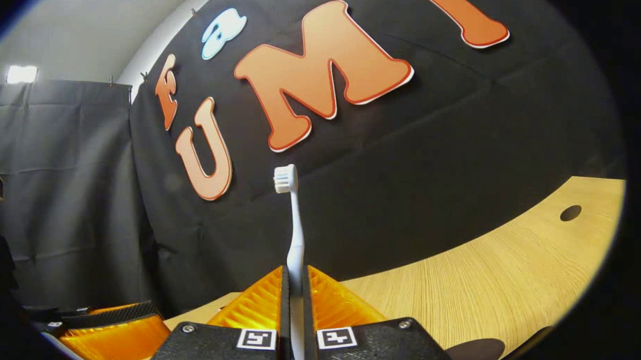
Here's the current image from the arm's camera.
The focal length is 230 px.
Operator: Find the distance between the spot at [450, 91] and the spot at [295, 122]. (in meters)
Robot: 0.334 meters
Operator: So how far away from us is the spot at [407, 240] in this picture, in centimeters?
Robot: 42.0 centimeters
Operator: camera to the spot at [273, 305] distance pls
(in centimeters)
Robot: 9.5 centimeters
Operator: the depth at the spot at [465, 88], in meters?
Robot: 0.317 meters
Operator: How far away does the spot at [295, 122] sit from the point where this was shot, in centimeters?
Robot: 47.1 centimeters
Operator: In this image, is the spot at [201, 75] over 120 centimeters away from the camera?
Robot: No
